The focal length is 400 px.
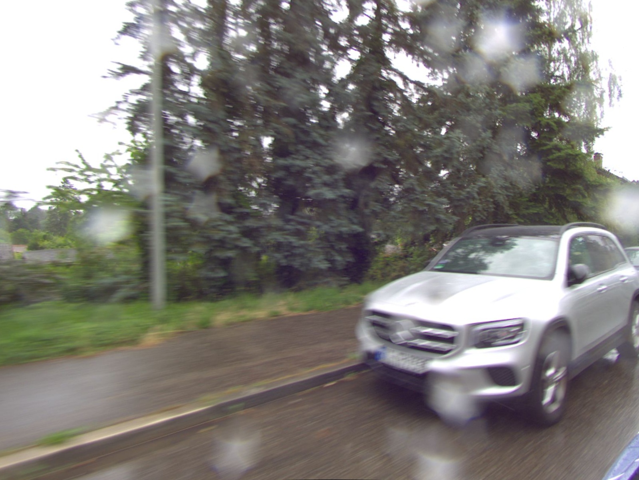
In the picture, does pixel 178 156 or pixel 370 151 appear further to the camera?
pixel 370 151

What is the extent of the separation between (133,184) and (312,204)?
3.57m

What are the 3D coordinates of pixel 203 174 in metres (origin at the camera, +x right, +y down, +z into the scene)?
(-2.26, -1.23, 7.81)

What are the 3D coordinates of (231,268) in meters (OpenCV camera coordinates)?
(-1.89, 0.58, 8.58)

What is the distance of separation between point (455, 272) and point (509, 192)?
9.20 meters

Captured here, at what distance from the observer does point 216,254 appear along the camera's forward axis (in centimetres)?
720

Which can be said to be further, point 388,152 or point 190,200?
point 388,152

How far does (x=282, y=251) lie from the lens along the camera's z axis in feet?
30.9

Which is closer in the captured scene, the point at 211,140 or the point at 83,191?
the point at 211,140

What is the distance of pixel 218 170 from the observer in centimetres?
763

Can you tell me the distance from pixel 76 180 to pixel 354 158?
37.7 ft

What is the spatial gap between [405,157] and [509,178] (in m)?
4.40

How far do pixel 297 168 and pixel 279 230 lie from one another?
1.48 m

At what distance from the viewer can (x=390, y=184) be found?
10.7m

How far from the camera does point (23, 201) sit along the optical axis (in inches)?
271

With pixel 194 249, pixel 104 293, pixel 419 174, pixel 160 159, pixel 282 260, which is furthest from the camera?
pixel 419 174

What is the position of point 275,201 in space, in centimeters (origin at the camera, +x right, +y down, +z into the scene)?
(-106, -89, 962)

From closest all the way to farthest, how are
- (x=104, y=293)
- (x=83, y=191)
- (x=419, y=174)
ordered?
(x=104, y=293) → (x=419, y=174) → (x=83, y=191)

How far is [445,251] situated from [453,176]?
785 centimetres

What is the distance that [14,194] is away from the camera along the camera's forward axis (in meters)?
6.94

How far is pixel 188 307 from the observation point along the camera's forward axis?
32.7 feet

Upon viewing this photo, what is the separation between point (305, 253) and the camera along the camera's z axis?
831cm

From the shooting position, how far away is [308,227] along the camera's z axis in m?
8.58
